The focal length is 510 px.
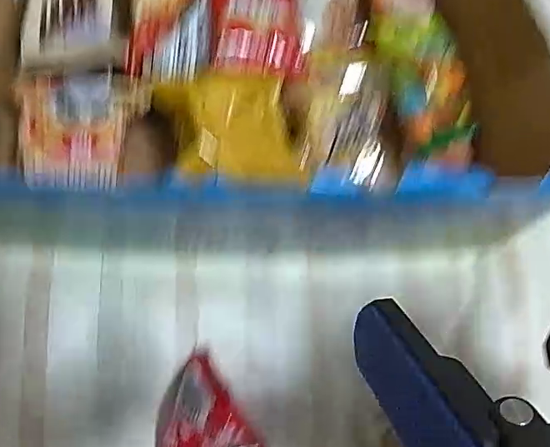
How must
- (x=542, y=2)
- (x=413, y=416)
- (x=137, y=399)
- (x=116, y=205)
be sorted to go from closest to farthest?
1. (x=413, y=416)
2. (x=116, y=205)
3. (x=137, y=399)
4. (x=542, y=2)

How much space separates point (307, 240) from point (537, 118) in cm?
17.0

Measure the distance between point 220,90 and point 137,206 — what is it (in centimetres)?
11.2

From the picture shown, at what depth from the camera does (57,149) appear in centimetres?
26.3

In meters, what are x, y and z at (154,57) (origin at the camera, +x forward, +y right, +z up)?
(0.303, -0.073, 0.103)

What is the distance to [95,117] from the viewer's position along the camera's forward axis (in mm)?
276

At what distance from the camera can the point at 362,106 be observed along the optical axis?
1.083 ft

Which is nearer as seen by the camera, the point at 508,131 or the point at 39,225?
the point at 39,225

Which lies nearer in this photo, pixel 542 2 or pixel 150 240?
pixel 150 240

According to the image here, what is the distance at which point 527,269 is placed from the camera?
0.356 metres

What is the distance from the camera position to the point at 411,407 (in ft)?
0.301

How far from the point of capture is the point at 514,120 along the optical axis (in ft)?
1.037

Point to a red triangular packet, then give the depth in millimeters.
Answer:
(207, 419), 277 millimeters

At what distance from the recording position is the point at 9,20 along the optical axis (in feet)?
0.942

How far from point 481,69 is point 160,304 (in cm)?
27.3

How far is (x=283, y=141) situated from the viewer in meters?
0.306

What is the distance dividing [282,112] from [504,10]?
178 millimetres

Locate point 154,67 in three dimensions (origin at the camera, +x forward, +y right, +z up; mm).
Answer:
(302, -73, 96)
